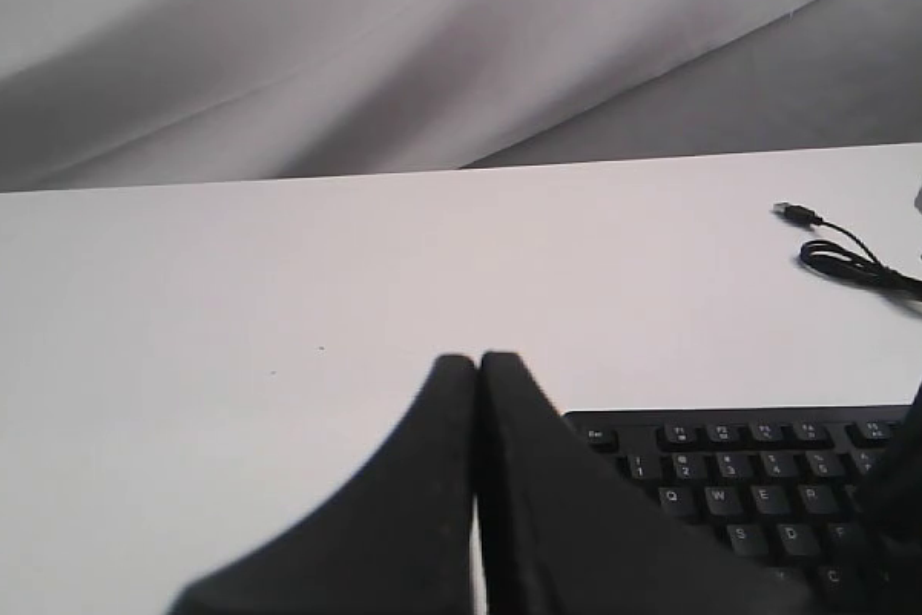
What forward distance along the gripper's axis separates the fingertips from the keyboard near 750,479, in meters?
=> Something like 0.169 m.
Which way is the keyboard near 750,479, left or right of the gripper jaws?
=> It's right for the keyboard near 750,479.
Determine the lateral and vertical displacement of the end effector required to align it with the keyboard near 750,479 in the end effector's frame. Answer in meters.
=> It's 0.119 m to the right and 0.140 m down.
